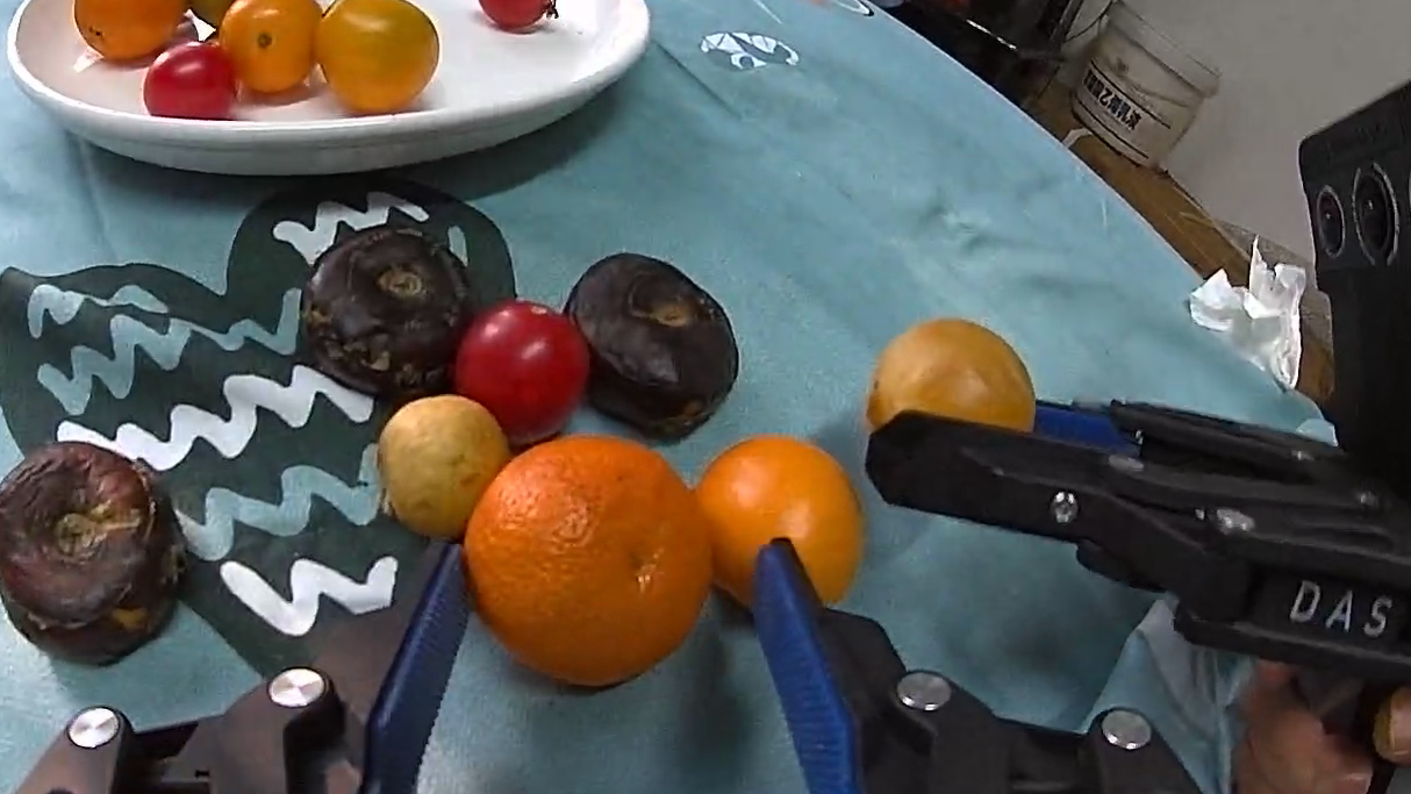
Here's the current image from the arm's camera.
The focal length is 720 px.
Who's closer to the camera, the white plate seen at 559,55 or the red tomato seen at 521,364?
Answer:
the red tomato
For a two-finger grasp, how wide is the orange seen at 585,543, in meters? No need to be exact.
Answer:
0.04 m
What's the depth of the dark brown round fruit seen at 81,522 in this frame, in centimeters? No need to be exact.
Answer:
10 cm
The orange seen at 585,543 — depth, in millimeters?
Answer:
108 mm
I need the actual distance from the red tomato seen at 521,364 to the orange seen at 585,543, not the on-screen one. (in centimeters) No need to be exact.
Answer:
5 cm
